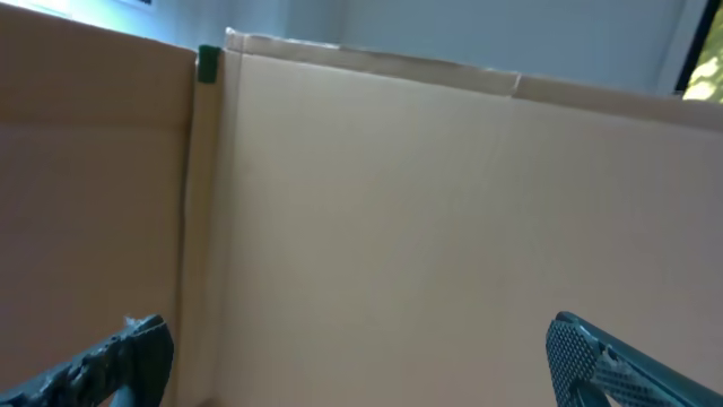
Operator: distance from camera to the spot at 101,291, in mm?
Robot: About 581 millimetres.
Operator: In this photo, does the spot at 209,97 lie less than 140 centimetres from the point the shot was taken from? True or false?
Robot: True.
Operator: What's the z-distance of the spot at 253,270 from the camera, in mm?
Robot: Roughly 719 millimetres.
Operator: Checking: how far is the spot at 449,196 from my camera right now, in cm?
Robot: Roughly 55.9 centimetres.
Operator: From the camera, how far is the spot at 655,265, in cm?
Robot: Estimated at 46.5 centimetres.
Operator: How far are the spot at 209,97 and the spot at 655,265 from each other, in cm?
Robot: Roughly 73.5 centimetres.
